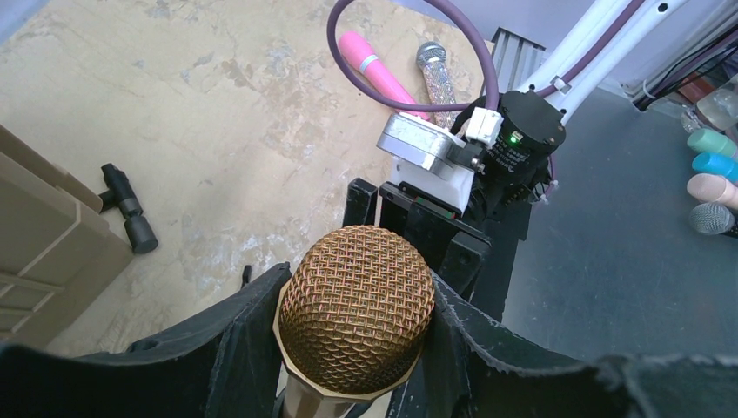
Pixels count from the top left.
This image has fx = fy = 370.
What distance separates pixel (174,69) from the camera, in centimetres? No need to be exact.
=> 58 cm.
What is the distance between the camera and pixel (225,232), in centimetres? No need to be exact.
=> 50 cm.
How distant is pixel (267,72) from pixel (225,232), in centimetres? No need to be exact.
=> 28 cm.
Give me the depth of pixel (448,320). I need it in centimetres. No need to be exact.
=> 9 cm.
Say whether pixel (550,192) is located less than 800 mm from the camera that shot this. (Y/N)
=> Y.
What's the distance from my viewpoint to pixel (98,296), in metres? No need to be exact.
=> 0.45 m.
